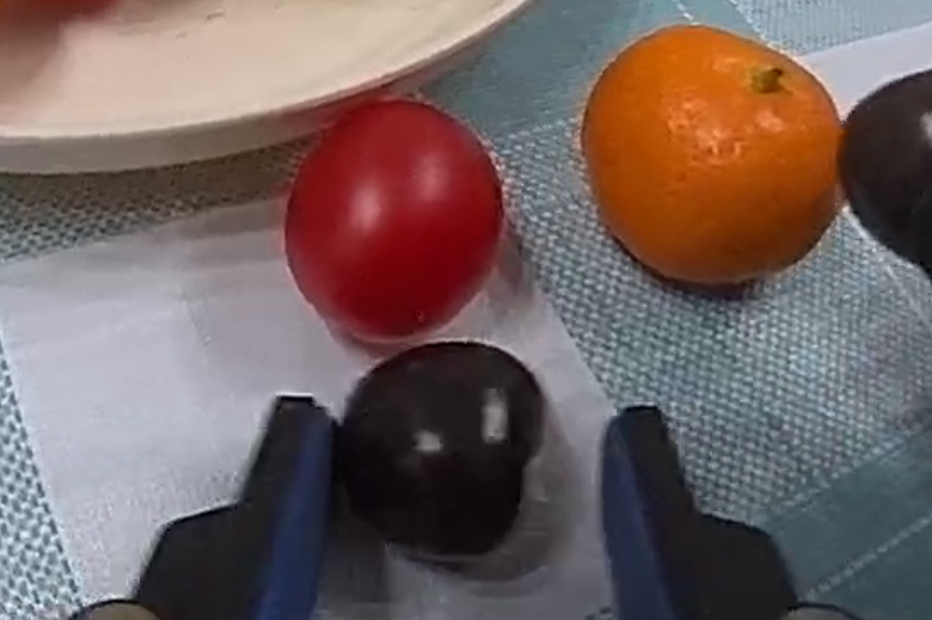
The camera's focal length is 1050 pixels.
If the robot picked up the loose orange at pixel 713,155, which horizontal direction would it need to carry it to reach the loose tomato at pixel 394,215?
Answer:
left
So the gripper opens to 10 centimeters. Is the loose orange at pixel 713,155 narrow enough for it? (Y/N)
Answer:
Y
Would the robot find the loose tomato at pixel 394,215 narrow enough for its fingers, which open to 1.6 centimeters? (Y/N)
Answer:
N
